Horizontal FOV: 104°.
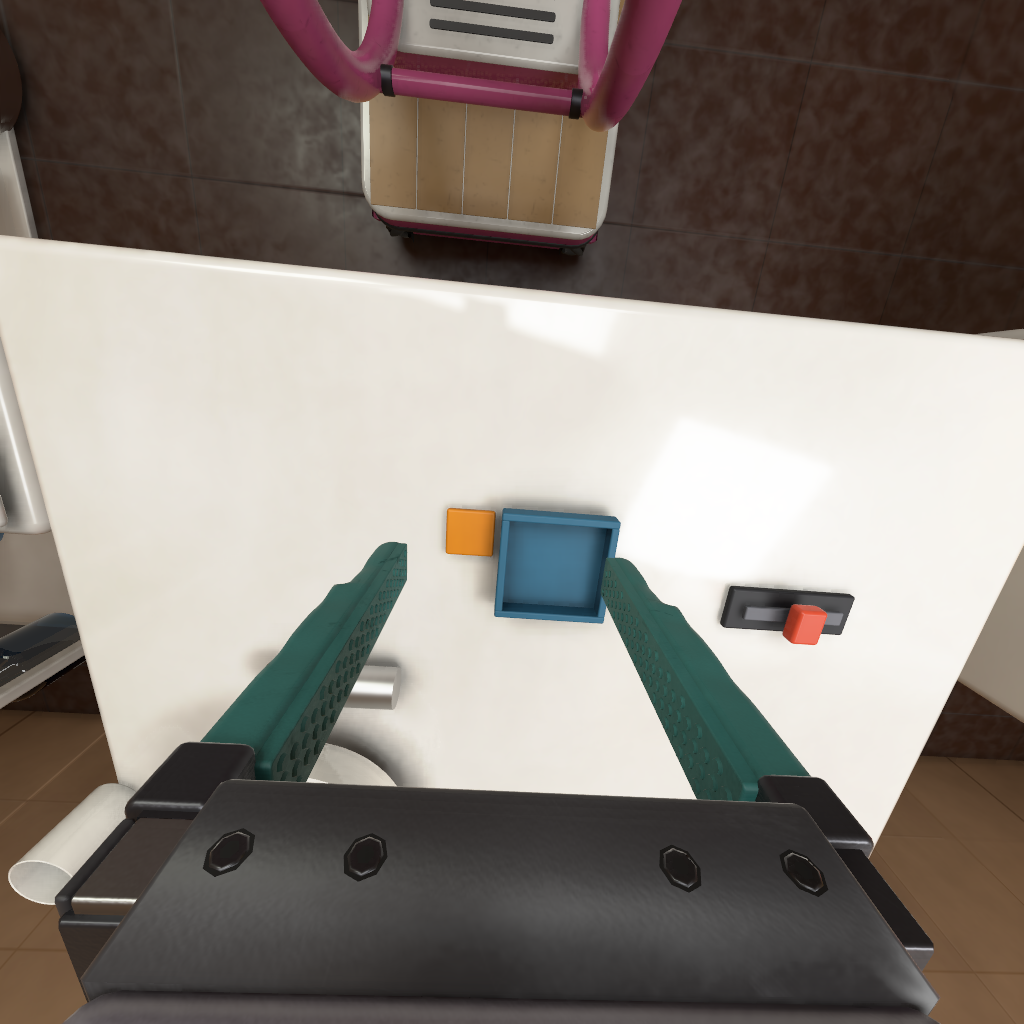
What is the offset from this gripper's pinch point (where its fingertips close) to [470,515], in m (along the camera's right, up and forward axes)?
(-0.040, 0.020, 0.240)

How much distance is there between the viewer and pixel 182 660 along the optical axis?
45.9 cm

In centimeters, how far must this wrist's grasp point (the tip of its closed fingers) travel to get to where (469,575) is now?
27.6

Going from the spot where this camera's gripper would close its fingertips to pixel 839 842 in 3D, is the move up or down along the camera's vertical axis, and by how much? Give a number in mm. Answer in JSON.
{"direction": "down", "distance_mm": 27}

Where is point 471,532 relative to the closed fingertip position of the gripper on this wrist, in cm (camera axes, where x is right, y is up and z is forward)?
(-3.9, 0.2, 24.6)

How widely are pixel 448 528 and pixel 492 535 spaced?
0.05 m

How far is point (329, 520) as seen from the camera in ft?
1.36

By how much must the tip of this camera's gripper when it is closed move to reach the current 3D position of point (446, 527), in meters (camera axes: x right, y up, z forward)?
(-0.065, 0.008, 0.245)

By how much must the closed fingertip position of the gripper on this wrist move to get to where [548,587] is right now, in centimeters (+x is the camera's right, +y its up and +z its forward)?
(4.2, -5.8, 26.4)

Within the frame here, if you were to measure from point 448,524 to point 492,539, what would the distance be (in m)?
0.05

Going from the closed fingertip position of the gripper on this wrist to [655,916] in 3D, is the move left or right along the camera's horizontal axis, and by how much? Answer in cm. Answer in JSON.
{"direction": "right", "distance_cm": 1.8}

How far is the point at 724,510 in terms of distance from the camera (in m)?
0.42

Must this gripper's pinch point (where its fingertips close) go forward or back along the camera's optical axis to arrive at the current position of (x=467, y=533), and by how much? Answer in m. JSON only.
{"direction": "forward", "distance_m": 0.246}

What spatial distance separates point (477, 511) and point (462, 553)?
0.159 ft

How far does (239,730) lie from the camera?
72 millimetres

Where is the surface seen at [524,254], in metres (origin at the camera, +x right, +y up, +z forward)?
(0.031, 0.644, 1.002)

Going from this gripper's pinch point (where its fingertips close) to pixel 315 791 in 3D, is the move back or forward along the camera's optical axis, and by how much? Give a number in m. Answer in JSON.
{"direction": "back", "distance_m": 0.114}

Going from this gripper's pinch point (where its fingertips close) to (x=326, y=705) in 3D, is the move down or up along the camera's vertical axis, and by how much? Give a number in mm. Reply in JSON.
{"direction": "down", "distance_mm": 19}

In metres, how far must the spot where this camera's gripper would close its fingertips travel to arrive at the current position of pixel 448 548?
0.26

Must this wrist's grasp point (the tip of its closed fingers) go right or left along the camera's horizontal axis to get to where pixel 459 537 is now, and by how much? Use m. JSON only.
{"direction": "left", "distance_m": 0.052}
